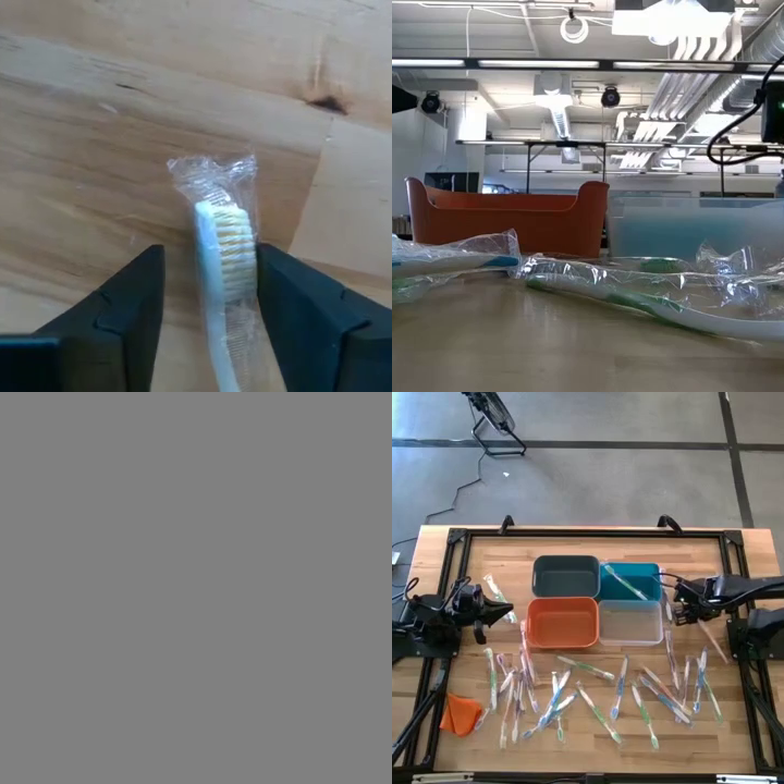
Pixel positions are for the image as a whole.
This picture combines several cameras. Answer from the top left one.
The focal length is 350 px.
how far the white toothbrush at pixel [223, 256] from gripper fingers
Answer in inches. ~0.3 in
